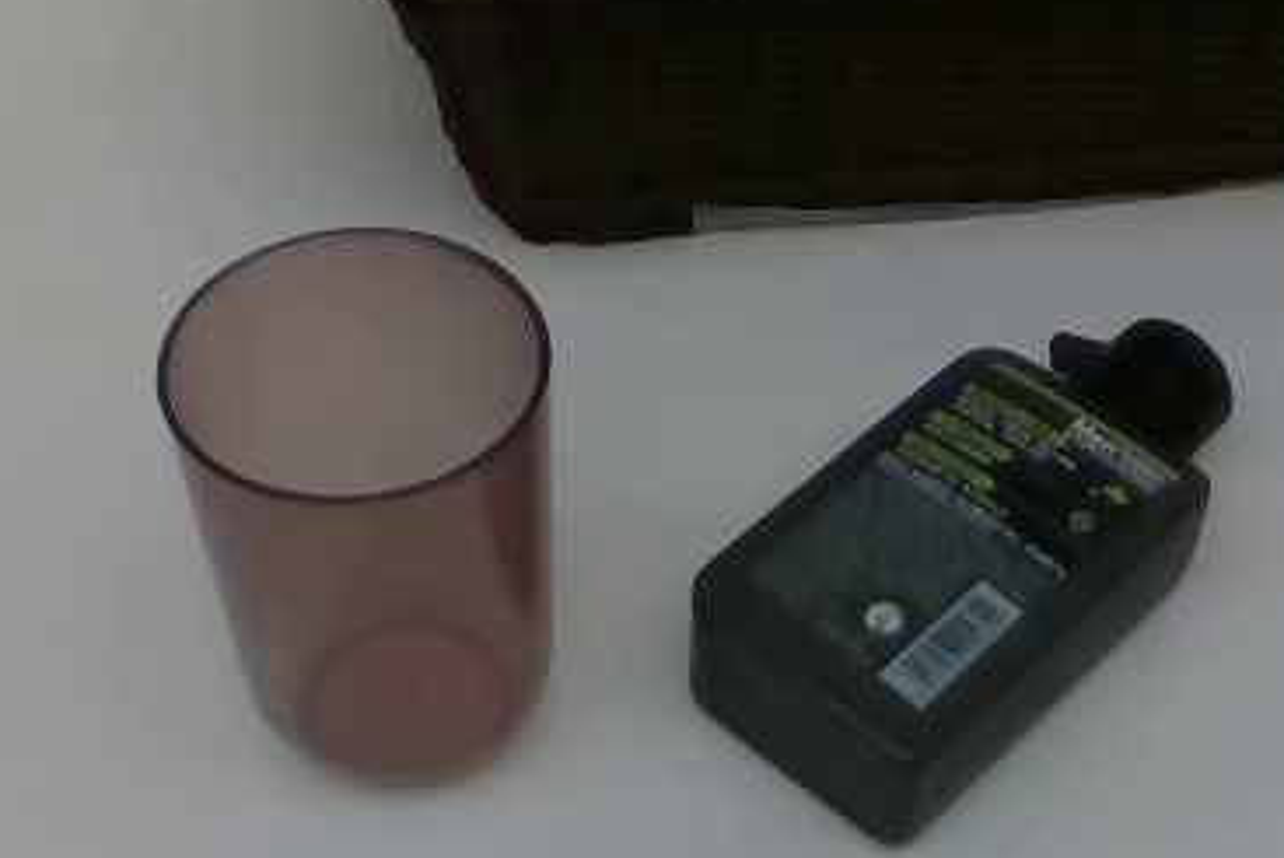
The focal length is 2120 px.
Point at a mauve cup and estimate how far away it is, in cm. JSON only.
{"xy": [355, 383], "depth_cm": 42.0}
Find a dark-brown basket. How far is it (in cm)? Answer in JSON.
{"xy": [673, 8], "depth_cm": 47.2}
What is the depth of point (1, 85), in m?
0.569
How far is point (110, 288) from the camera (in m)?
0.524
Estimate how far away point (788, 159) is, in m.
0.525
